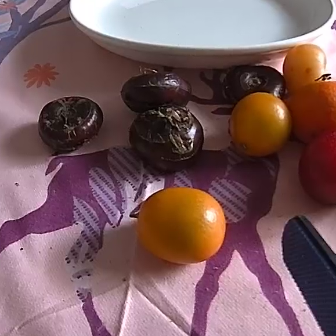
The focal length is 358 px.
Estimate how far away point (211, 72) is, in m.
0.275
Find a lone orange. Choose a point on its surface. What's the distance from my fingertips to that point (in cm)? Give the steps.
Where the fingertips would meet: pixel (135, 214), depth ~ 13.1 cm
Lone orange: pixel (182, 224), depth ~ 14.7 cm
Forward = object depth - fingertip depth = 14.7 - 13.1 = 1.6 cm
Right of the fingertips ~ 2.0 cm
Down from the fingertips ~ 0.9 cm
Distance = sqrt(forward**2 + right**2 + down**2) = sqrt(1.6**2 + 2.0**2 + 0.9**2) = 2.7 cm
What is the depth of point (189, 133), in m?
0.201
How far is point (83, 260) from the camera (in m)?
0.167
